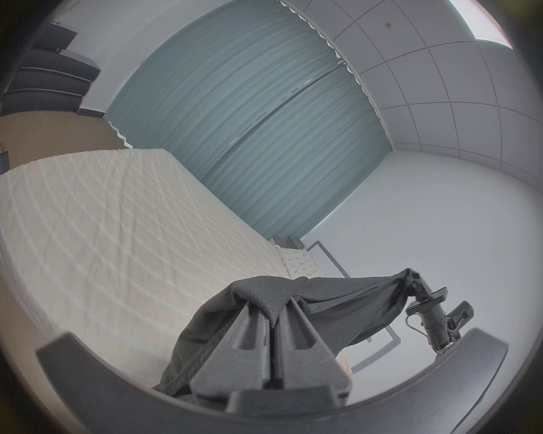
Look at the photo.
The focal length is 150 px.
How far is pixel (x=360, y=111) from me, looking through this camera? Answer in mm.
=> 1638 millimetres
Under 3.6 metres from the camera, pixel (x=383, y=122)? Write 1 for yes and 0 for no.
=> 1
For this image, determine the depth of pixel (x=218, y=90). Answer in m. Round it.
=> 1.29 metres
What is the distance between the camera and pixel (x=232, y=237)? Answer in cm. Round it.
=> 108 centimetres
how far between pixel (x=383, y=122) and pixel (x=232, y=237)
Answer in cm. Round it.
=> 273 centimetres
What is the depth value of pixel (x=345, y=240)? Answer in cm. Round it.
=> 165 centimetres
